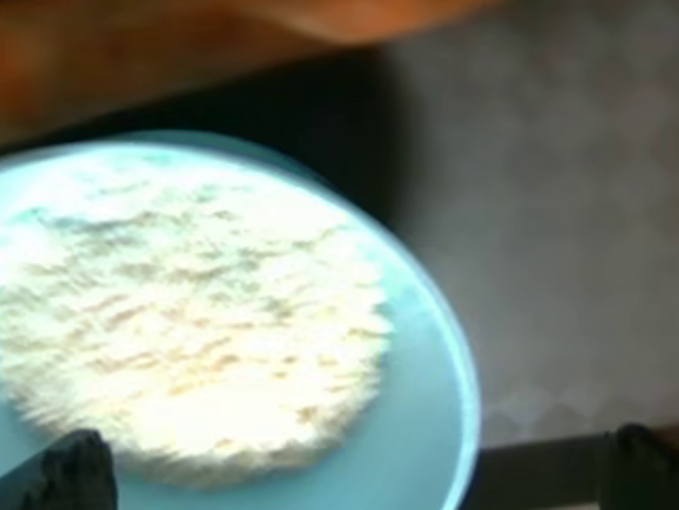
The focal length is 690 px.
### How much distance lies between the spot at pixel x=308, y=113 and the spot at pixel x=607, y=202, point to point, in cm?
I get 7.5 centimeters.

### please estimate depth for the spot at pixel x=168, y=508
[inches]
That's 7.0 inches.

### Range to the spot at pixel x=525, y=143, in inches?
Its depth is about 6.2 inches.

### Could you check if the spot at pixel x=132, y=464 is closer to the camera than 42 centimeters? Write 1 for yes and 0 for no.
1

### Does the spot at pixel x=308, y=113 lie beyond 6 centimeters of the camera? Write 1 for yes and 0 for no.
1

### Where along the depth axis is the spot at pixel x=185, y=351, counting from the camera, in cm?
Estimated at 17.4 centimeters.

